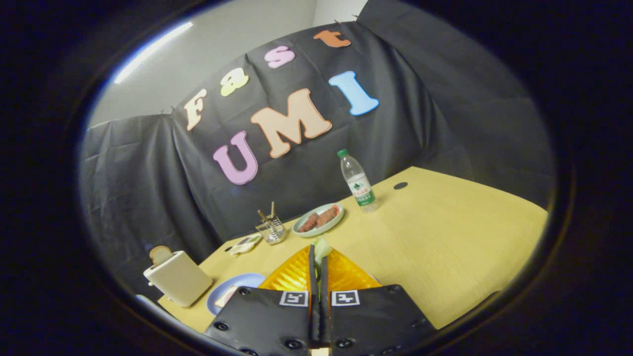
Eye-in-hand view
Depth of the wooden table at pixel x=445, y=247 from the viewer? Tell me briefly.
Roughly 213 millimeters from the viewpoint.

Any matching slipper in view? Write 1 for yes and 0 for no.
0

The surface at x=219, y=78 and the surface at x=404, y=162: distance? Tell me briefly.
Straight line: 1514 millimeters.

What is the depth value of the surface at x=281, y=173? Tell me briefly.
Its depth is about 925 millimeters.

